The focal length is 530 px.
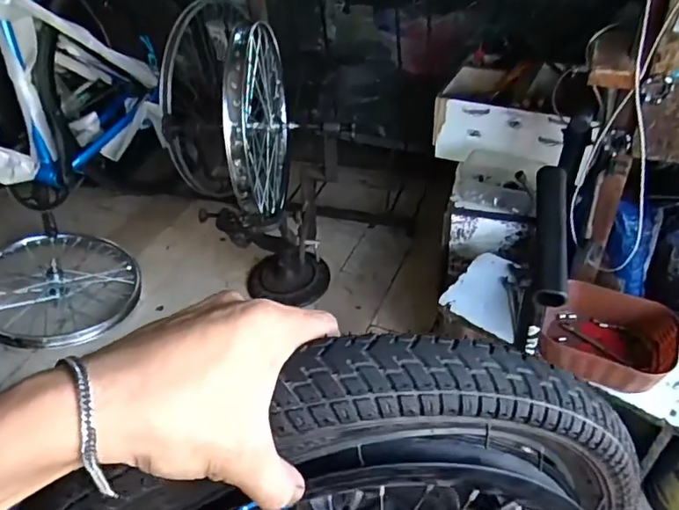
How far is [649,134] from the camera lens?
0.77 meters

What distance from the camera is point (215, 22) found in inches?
59.29

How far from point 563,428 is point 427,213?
1.26 m

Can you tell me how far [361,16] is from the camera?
7.890ft

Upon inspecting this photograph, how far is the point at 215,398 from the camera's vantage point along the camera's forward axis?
21.5 cm

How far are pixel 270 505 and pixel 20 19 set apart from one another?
4.563ft

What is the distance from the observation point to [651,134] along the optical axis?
76.9 cm

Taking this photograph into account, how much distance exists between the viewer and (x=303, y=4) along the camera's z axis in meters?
1.52

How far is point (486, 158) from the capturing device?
120.8cm

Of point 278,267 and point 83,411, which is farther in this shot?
point 278,267

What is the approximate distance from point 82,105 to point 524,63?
121.2cm

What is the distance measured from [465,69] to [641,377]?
804 millimetres

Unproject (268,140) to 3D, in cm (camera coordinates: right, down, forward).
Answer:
(-14.8, -24.0, 111.9)

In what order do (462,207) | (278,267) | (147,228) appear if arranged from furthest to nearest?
1. (147,228)
2. (278,267)
3. (462,207)

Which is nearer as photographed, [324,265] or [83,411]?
[83,411]

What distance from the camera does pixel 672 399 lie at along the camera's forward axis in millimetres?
841

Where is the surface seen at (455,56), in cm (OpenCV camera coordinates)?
(35.2, -60.4, 162.7)

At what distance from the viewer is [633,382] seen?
0.83 metres

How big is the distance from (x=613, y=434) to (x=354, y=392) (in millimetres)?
159

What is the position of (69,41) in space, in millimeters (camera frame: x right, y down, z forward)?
(-705, -558, 1398)

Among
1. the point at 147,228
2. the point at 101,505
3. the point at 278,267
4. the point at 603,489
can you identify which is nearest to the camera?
the point at 101,505

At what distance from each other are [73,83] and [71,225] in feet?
1.48
